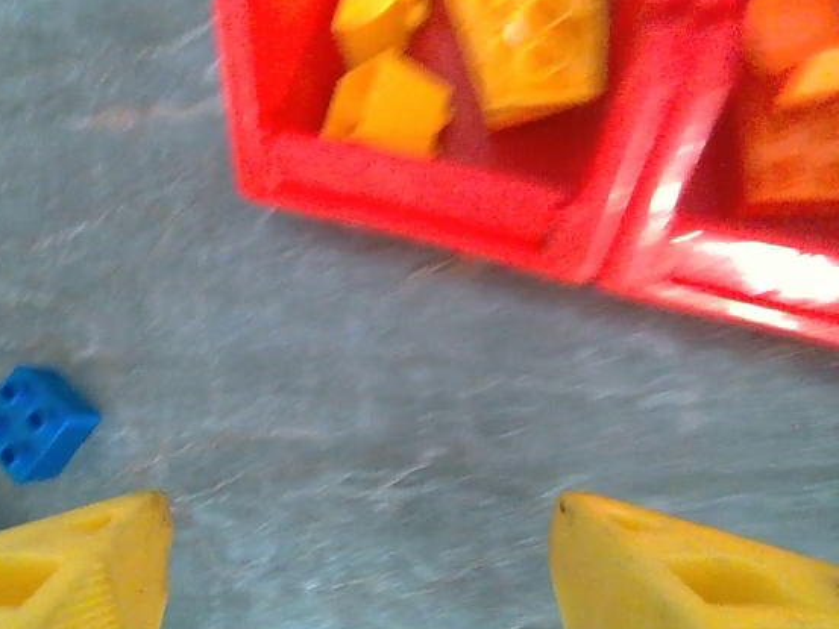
Input: If the right half of the photo were blacked out, could you still see the blue lego seen at (34, 422)?
Output: yes
Input: From the camera's point of view, which way should the gripper move to get away from the blue lego seen at (34, 422), left or right?
Output: right
